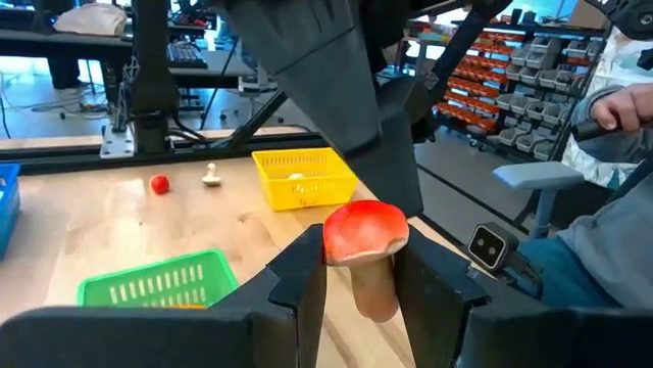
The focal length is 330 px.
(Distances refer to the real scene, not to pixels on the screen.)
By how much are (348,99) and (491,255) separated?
383 millimetres

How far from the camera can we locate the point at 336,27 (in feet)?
0.334

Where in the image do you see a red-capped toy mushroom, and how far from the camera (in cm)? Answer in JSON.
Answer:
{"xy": [366, 230], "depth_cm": 8.7}

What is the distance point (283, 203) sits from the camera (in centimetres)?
49.1

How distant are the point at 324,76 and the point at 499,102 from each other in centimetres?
381.2

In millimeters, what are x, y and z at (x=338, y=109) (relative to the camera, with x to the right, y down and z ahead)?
(3, -23, 100)

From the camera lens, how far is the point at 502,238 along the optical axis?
1.306ft

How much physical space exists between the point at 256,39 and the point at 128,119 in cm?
56.1

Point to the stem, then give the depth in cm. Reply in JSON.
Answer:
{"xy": [369, 268], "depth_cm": 9.5}

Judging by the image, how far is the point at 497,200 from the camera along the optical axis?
8.182 feet

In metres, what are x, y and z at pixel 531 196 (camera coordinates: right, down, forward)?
(1.522, 0.072, 2.474)

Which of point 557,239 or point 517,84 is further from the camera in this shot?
point 517,84

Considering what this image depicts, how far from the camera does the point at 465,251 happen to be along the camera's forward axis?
1.458ft

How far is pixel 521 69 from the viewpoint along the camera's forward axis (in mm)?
3280

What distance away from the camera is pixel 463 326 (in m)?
0.061

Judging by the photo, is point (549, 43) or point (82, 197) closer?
point (82, 197)

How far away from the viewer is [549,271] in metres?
0.701

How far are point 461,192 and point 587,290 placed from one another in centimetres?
191.6
